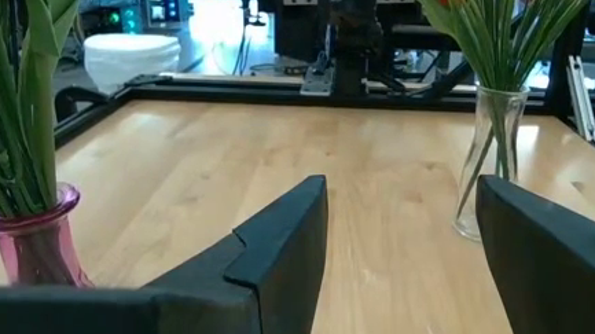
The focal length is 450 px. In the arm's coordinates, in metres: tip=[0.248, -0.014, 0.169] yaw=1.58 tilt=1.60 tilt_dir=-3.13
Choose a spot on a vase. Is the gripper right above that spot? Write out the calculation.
Vase: pixel (491, 160)
Going straight down, the gripper lands: below the picture
Error right in the picture ≈ 0.111 m
Error up in the picture ≈ 0.280 m
Picture right, in the arm's axes = (cos(yaw), sin(yaw)) = (cos(1.58), sin(1.58)) = (-0.009, 1.000)
Picture up, in the arm's axes = (-sin(yaw), cos(yaw)) = (-1.000, -0.009)
Move = error right * picture right + error up * picture up = 0.111 * (-0.009, 1.000) + 0.280 * (-1.000, -0.009) = (-0.281, 0.108) m
Goal = tip + move = (0.248, -0.014) + (-0.281, 0.108) = (-0.033, 0.094) m
Length of the move = sqrt((-0.281)^2 + 0.108^2) = 0.301 m
Lined up (within 0.02 m)? 0.301 >= 0.02, so no
